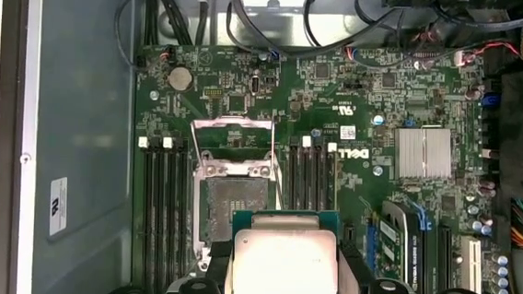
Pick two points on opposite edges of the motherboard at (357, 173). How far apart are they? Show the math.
Actual size: about 30.0 cm
Edges: (134, 166), (481, 177)
Size in pixels = sqrt((481 - 134)^2 + (177 - 166)^2) = 347 px
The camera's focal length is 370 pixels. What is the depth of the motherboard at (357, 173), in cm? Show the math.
Distance from the camera = focal length * actual size / size in pixels = 370 * 30.0 / 347 = 32.0 cm
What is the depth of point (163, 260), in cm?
31.1
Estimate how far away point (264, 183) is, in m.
0.311
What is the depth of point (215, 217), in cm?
31.2
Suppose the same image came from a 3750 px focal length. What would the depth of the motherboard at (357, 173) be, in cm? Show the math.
Distance from the camera = focal length * actual size / size in pixels = 3750 * 30.0 / 347 = 324.2 cm
